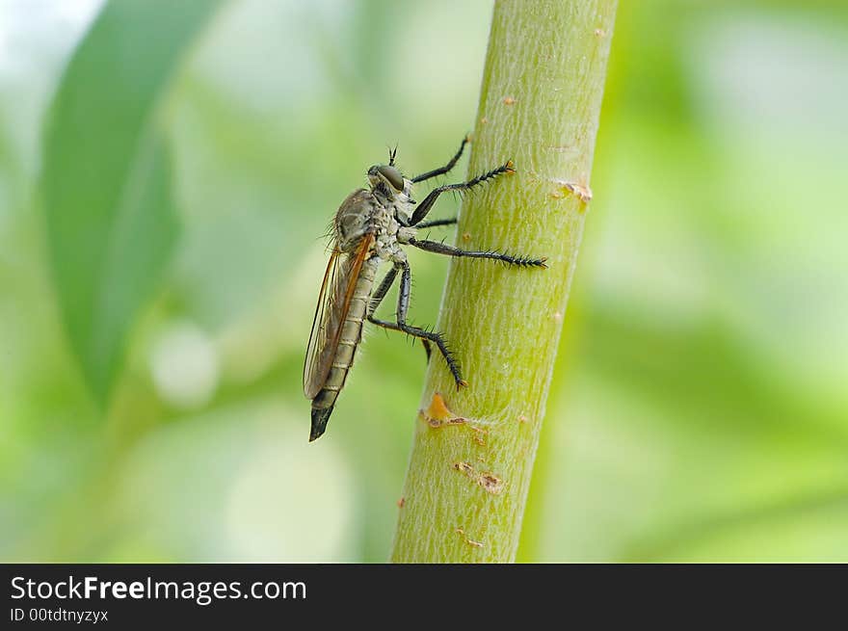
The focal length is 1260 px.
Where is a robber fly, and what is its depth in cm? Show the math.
Pixel: (356, 276)
Endpoints: (309, 440), (465, 137)
Size in pixels = √((465 - 309)² + (440 - 137)²) = 341 px
Actual size ≈ 2.4 cm
Distance = focal length × actual size / size in pixels = 1260 × 2.4 / 341 = 8.9 cm
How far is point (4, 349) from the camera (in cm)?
9.9
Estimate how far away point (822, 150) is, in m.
0.099
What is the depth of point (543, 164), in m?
0.060
